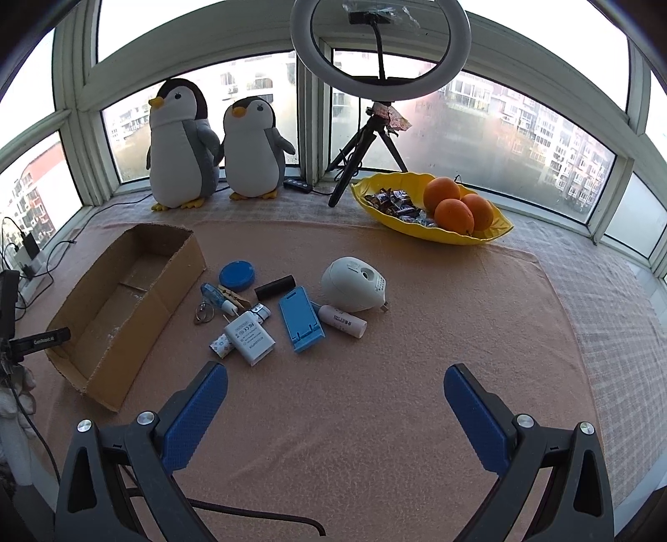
Compared with point (418, 460), is point (325, 222) farther from the camera? Answer in JSON.
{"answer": true}
Compared with point (317, 85), is point (306, 410) farther from the camera? Answer in JSON.
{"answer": false}
Compared with point (447, 316), is point (388, 220) farther from the camera? Answer in JSON.
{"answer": true}
I want to know how far point (510, 319) is from the camera. Answer in m. A rough figure will do. Answer in JSON.
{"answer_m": 0.30}
How far is point (510, 319) to point (325, 222) (m)? A rough figure will do. Answer in JSON.
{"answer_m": 0.34}
